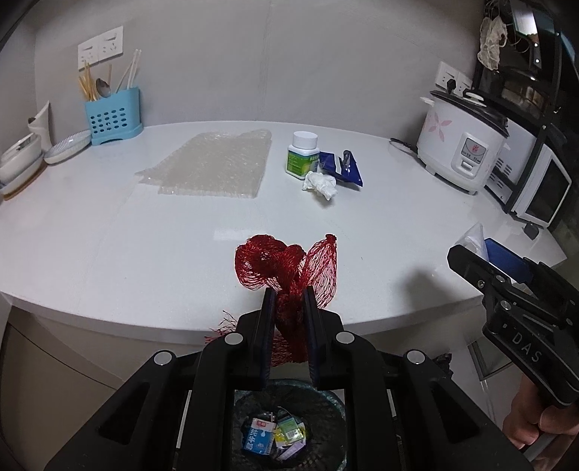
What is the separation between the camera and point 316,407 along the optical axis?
42.7cm

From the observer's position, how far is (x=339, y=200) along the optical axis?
32.8 centimetres

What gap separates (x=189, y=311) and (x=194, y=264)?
2.02 inches

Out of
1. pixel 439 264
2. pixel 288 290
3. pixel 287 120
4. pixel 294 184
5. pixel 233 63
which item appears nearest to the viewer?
pixel 288 290

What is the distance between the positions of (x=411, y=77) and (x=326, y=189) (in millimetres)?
544

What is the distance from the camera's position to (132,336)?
169 millimetres

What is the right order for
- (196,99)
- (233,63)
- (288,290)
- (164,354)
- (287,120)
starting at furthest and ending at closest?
(287,120), (196,99), (233,63), (288,290), (164,354)

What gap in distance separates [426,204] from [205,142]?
43.8cm

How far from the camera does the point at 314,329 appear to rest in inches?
3.26

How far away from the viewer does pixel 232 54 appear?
423 millimetres

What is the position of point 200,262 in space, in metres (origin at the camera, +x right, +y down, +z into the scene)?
(-0.088, 0.027, 0.216)

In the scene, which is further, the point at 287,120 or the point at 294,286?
the point at 287,120

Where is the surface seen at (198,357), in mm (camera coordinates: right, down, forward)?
(-33, 44, 71)

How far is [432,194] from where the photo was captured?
1.333 feet

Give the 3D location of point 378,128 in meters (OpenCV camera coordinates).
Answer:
(0.270, -0.324, 0.607)

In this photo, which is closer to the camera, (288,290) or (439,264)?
(288,290)

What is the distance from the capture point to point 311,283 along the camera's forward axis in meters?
0.12

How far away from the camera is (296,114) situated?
56.4cm

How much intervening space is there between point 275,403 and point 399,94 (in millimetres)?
931

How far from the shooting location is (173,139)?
1.443 feet

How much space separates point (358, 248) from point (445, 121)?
1.387 ft

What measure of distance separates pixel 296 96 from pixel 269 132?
0.465ft

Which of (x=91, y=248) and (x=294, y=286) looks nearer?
(x=294, y=286)
